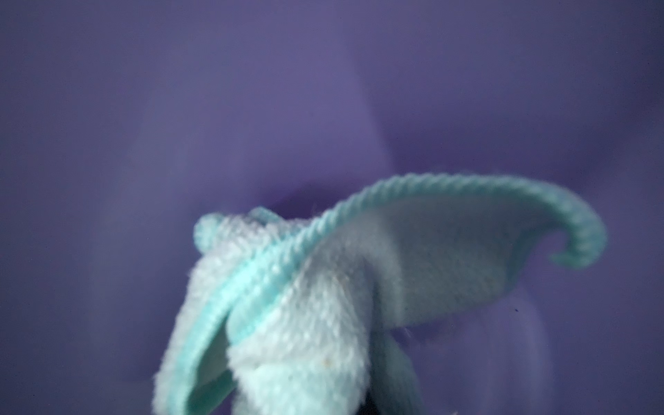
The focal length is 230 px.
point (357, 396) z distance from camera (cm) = 5.9
